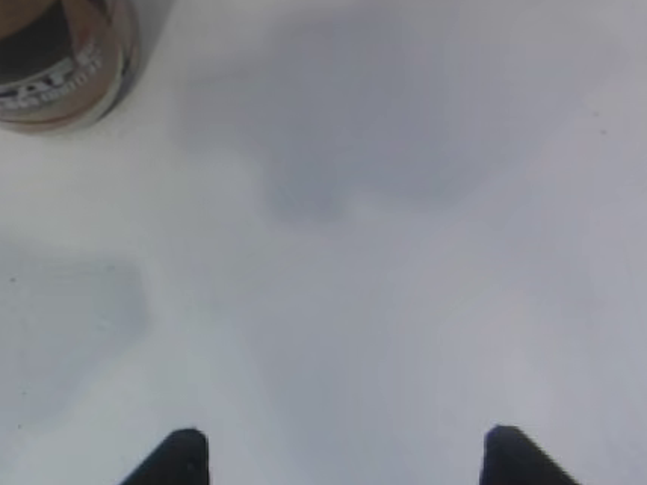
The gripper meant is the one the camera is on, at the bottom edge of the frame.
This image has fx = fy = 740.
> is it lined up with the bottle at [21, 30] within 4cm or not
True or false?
false
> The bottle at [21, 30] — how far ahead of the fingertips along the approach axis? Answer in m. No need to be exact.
~0.05m
